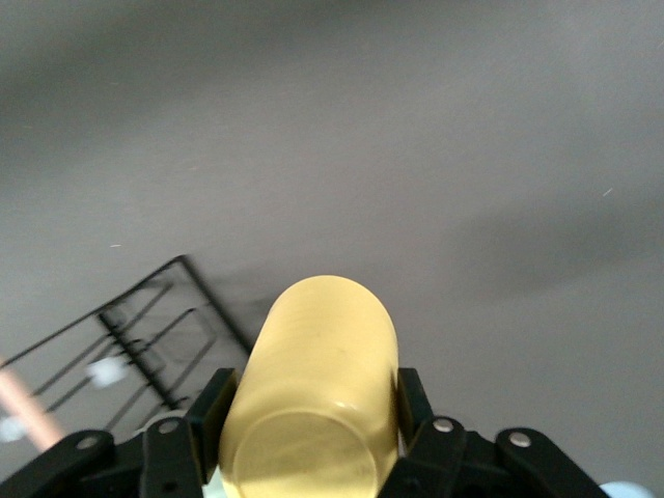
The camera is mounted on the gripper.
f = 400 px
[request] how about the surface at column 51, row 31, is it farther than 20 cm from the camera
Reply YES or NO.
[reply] YES
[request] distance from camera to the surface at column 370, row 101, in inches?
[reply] 14.4 in or so.
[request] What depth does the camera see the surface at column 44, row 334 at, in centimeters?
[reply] Looks like 48.0 cm.
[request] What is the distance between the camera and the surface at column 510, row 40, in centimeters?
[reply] Approximately 33.8 cm.
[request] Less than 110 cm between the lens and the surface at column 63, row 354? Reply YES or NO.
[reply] YES
